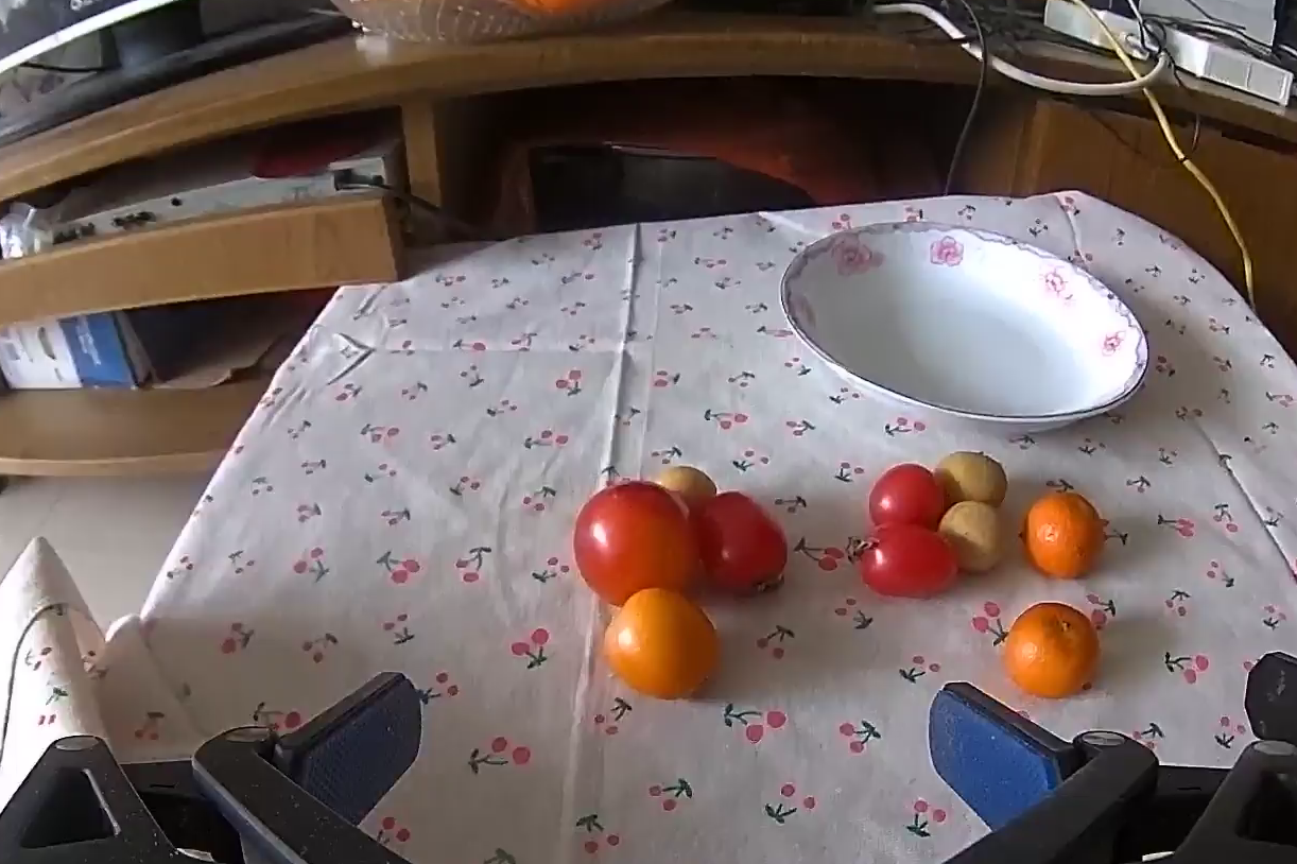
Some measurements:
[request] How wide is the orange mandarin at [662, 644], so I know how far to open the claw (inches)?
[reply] Something like 1.4 in.
